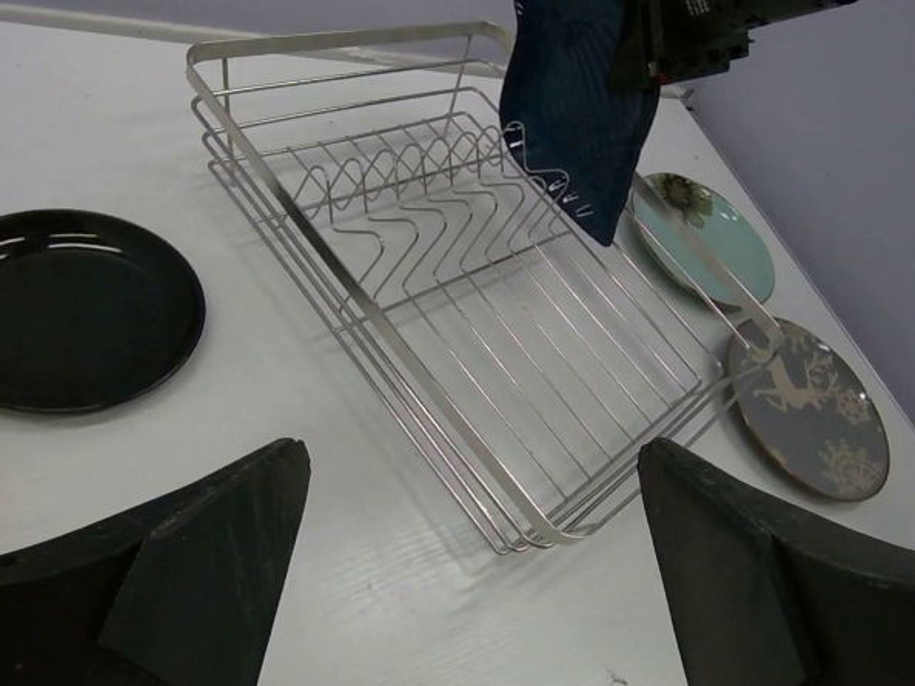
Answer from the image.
Taking the rack near (521,347) as reference, does the small black plate near (100,299) lie to the right or left of it in the picture?
Answer: Left.
Is the gripper's fingertip position past the rack near (521,347) after moving 50 cm forward? (yes/no)
Answer: Yes.
